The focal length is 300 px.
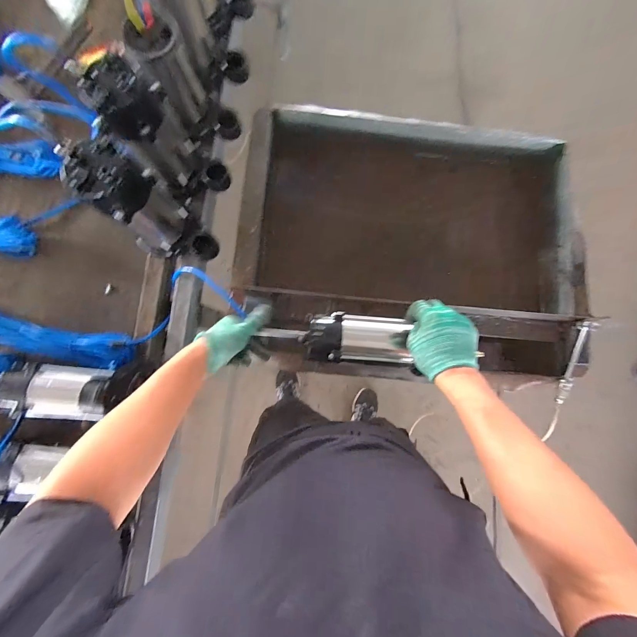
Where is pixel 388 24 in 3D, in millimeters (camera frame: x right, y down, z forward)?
(417, -1753, 1814)

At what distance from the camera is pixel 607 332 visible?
1.572 metres

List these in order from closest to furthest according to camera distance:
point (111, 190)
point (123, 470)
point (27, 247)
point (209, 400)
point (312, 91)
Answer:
1. point (123, 470)
2. point (111, 190)
3. point (27, 247)
4. point (209, 400)
5. point (312, 91)

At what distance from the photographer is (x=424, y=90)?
6.766 feet

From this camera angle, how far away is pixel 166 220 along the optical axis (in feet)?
1.963

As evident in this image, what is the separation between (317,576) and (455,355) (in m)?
0.321

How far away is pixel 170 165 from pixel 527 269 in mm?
898

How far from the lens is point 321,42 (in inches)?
66.82

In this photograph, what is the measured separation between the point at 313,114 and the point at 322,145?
0.068m

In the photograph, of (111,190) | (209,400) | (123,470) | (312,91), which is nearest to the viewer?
(123,470)

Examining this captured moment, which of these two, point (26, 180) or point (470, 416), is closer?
point (470, 416)

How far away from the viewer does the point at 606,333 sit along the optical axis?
5.124 feet

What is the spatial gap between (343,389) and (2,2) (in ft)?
5.052

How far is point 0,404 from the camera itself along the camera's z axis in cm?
50.9

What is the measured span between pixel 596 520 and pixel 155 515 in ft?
2.209

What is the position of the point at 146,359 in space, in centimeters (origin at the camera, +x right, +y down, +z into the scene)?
(-34.7, 8.3, 61.4)

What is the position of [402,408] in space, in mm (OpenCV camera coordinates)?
(406, 437, 1471)

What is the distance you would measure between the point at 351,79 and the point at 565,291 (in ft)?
6.353

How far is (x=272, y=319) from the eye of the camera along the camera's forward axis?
63.8 centimetres

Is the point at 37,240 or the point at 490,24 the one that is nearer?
the point at 37,240

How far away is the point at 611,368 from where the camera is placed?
61.20 inches

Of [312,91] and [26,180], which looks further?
[312,91]

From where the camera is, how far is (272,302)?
63.3 centimetres
